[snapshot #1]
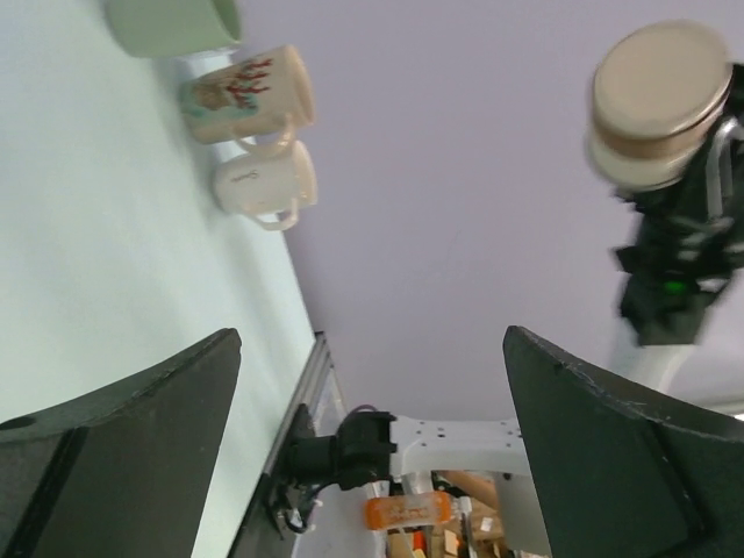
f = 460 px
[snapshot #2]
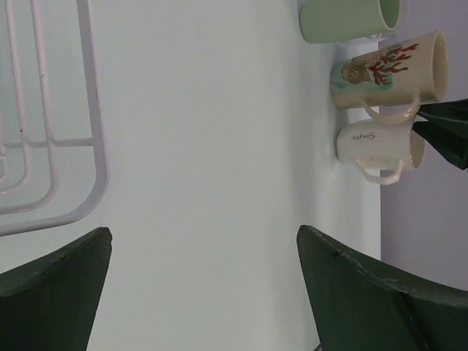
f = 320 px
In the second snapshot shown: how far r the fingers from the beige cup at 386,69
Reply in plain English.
I'd put it at 43.5 cm.

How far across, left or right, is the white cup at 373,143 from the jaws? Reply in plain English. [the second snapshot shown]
For the white cup at 373,143: 25.5 cm to the right.

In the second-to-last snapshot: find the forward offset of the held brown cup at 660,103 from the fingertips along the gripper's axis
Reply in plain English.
17.6 cm forward.

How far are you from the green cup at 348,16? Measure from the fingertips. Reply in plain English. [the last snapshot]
About 38.4 cm straight-line.

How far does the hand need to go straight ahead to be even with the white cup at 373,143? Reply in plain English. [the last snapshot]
28.6 cm more.

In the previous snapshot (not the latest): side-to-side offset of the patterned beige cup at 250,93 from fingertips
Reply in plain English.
It comes to 13.6 cm to the left.

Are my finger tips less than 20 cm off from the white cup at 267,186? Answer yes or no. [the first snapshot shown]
no

